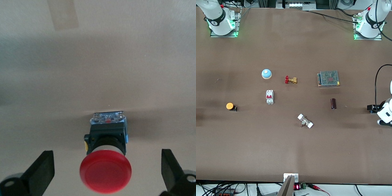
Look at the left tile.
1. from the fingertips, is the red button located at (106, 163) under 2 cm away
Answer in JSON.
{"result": false}
